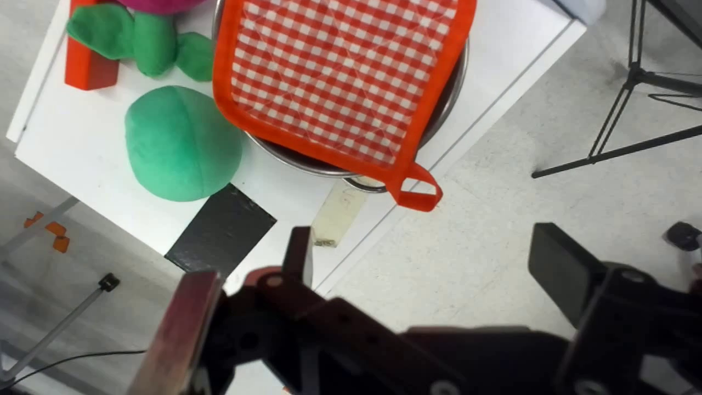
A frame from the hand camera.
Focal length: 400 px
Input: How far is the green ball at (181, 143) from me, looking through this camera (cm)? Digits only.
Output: 21.6
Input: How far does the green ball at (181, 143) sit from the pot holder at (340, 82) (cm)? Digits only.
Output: 9.3
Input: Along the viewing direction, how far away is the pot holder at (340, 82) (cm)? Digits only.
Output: 19.7
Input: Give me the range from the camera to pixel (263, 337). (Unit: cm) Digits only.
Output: 11.6
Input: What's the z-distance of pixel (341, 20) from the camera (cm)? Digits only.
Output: 18.5
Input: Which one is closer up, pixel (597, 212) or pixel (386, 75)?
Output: pixel (386, 75)
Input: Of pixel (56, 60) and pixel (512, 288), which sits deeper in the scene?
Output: pixel (512, 288)
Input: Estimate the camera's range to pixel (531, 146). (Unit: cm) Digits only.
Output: 115.4
